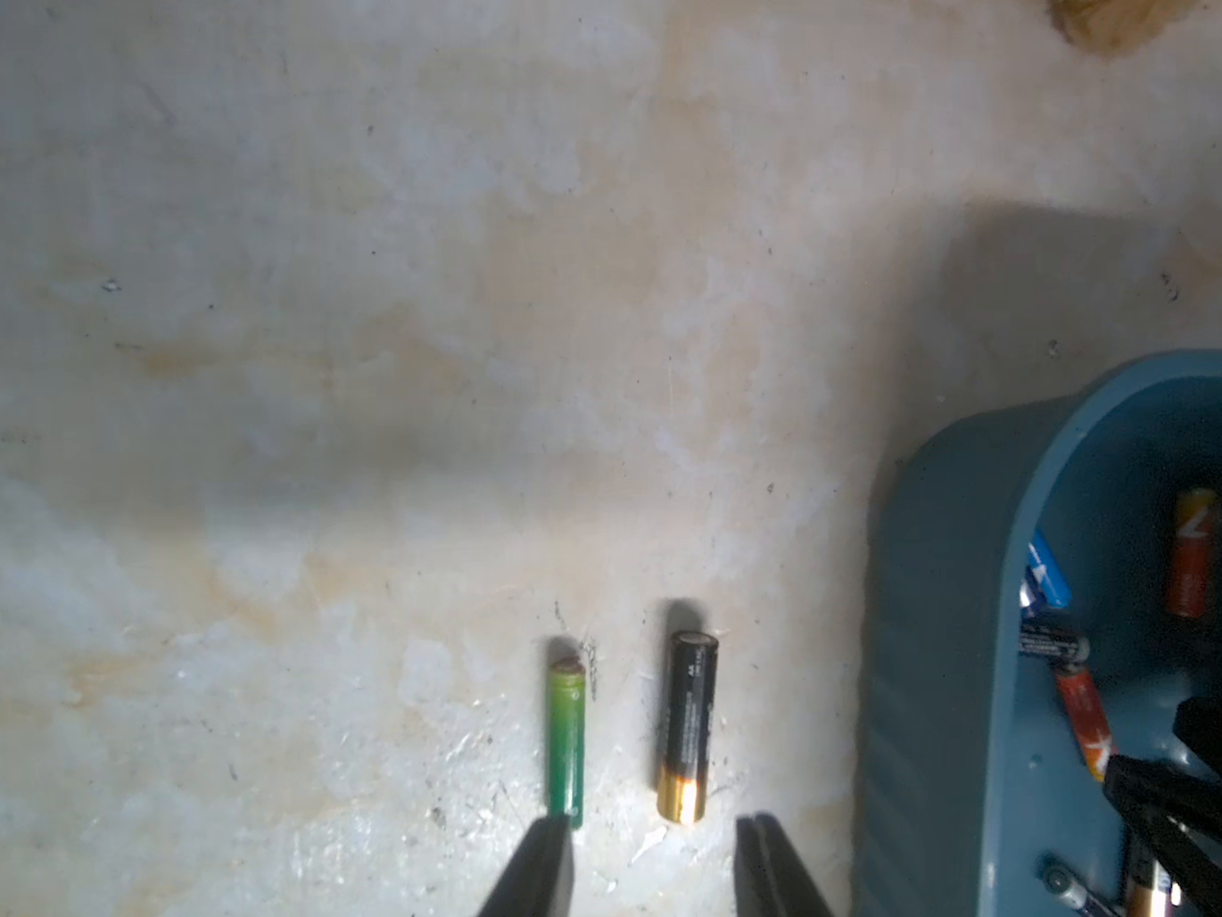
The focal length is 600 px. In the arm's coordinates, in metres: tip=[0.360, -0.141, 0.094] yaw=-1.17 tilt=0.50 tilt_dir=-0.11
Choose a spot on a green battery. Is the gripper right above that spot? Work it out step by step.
Green battery: at (568, 672)
Going straight down, the gripper lands at: (596, 681)
Offset right in the picture ~ -0.008 m
Offset up in the picture ~ 0.006 m
Picture right, in the arm's axes = (cos(yaw), sin(yaw)) = (cos(-1.17), sin(-1.17)) = (0.390, -0.921)
Picture up, in the arm's axes = (-sin(yaw), cos(yaw)) = (0.921, 0.390)
Move = offset right * picture right + offset up * picture up = -0.008 * (0.390, -0.921) + 0.006 * (0.921, 0.390) = (0.002, 0.010) m
Target = tip + move = (0.360, -0.141) + (0.002, 0.010) = (0.362, -0.131) m
Distance to move = sqrt(0.002**2 + 0.010**2) = 0.010 m
Lined up (within 0.02 m)? 0.010 < 0.02, so yes
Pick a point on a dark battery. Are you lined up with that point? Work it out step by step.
Dark battery: at (681, 790)
Going straight down, the gripper lands at: (596, 681)
Offset right in the picture ~ 0.022 m
Offset up in the picture ~ -0.028 m
Picture right, in the arm's axes = (cos(yaw), sin(yaw)) = (cos(-1.17), sin(-1.17)) = (0.390, -0.921)
Picture up, in the arm's axes = (-sin(yaw), cos(yaw)) = (0.921, 0.390)
Move = offset right * picture right + offset up * picture up = 0.022 * (0.390, -0.921) + (-0.028) * (0.921, 0.390) = (-0.017, -0.031) m
Target = tip + move = (0.360, -0.141) + (-0.017, -0.031) = (0.343, -0.172) m
Distance to move = sqrt((-0.017)**2 + (-0.031)**2) = 0.035 m
Lined up (within 0.02 m)? 0.035 >= 0.02, so no
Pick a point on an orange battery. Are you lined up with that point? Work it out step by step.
Orange battery: at (1199, 505)
Going straight down, the gripper lands at: (596, 681)
Offset right in the picture ~ 0.209 m
Offset up in the picture ~ 0.045 m
Picture right, in the arm's axes = (cos(yaw), sin(yaw)) = (cos(-1.17), sin(-1.17)) = (0.390, -0.921)
Picture up, in the arm's axes = (-sin(yaw), cos(yaw)) = (0.921, 0.390)
Move = offset right * picture right + offset up * picture up = 0.209 * (0.390, -0.921) + 0.045 * (0.921, 0.390) = (0.123, -0.175) m
Target = tip + move = (0.360, -0.141) + (0.123, -0.175) = (0.483, -0.316) m
Distance to move = sqrt(0.123**2 + (-0.175)**2) = 0.214 m
Lined up (within 0.02 m)? 0.214 >= 0.02, so no
